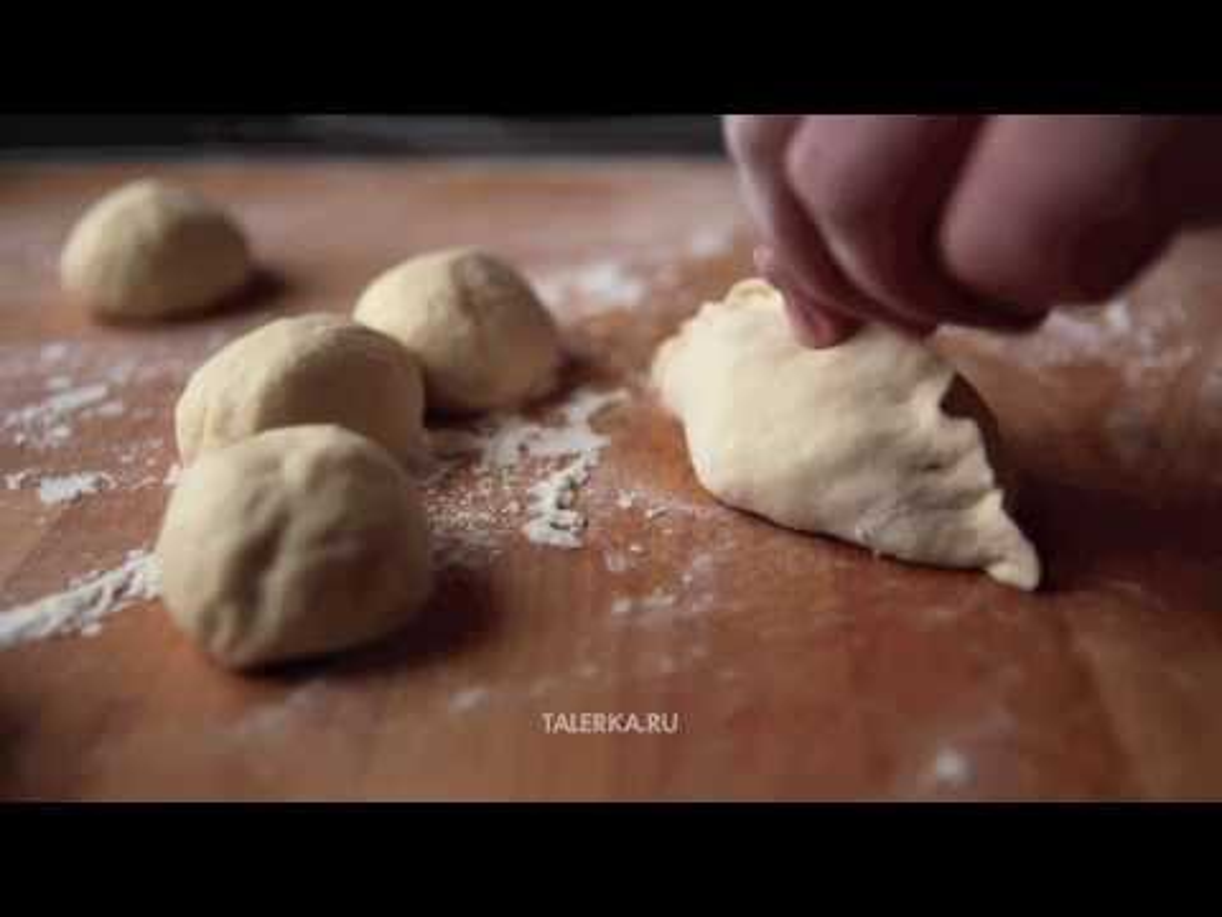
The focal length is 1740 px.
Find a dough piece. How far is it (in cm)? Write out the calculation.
Location: (841, 439)
Endpoints: (668, 342), (1034, 556)
Size in the image = √((1034 - 668)² + (556 - 342)²) = 424 px
Real size ≈ 10.0 cm
Distance = focal length · real size / size in the image = 1740 · 10.0 / 424 = 41.0 cm
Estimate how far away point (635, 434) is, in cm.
46.4
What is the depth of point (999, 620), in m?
0.39
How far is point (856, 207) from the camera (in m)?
0.34
